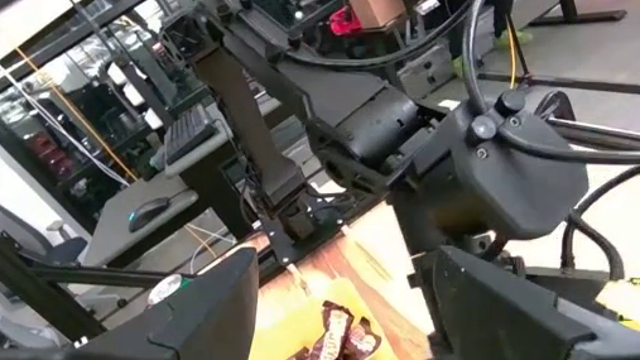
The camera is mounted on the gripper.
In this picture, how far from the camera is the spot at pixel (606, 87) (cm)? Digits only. 211.6
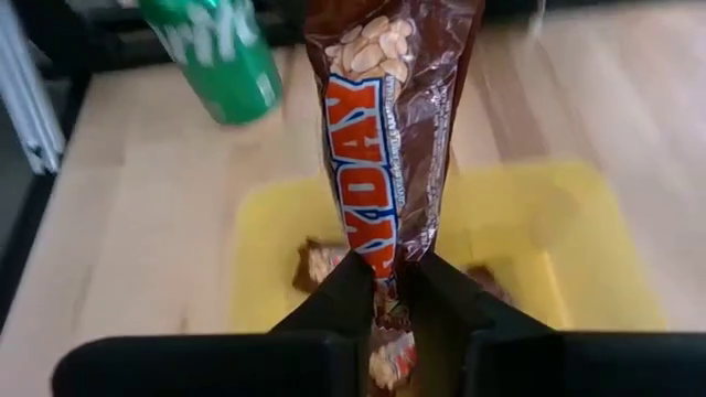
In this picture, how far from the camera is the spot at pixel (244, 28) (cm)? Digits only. 22.2
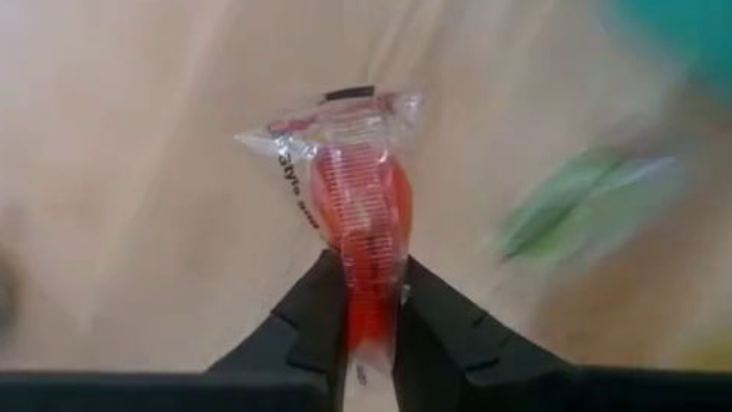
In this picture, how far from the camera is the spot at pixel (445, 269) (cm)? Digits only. 16.3
